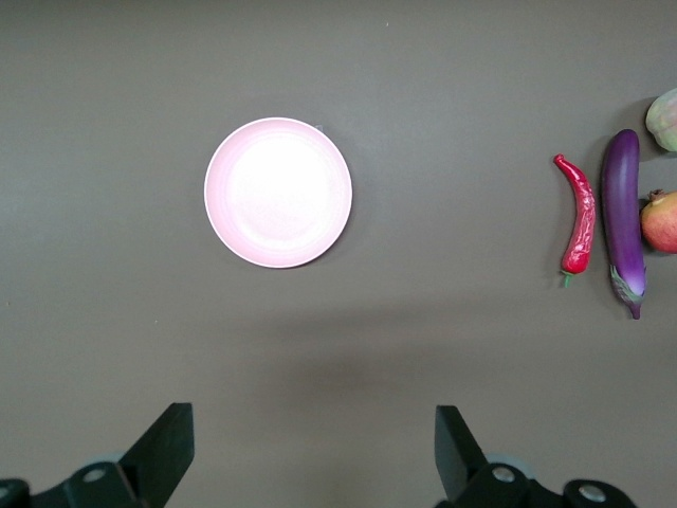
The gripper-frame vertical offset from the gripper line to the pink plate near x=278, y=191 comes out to 11.9 cm up.
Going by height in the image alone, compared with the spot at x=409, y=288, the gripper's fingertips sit lower.
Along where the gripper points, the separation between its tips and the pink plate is 40.9 cm.
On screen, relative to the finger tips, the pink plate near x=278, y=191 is higher.
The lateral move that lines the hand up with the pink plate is 7.7 cm to the left.
